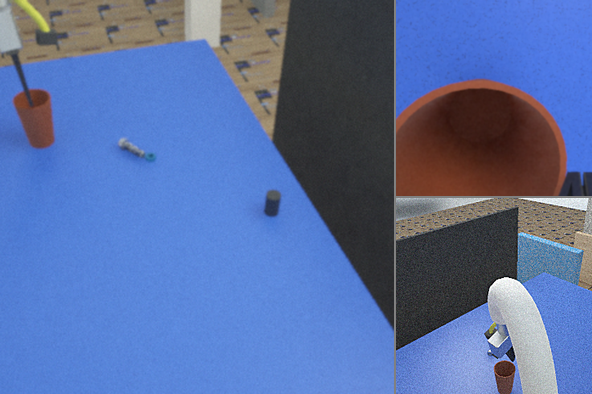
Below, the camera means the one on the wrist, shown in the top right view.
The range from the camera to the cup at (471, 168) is 0.185 m.
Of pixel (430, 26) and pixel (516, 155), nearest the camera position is pixel (516, 155).
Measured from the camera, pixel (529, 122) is 0.165 m away.
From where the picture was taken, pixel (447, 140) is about 0.199 m away.
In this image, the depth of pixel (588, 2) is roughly 0.209 m.
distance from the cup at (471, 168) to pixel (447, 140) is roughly 0.027 m
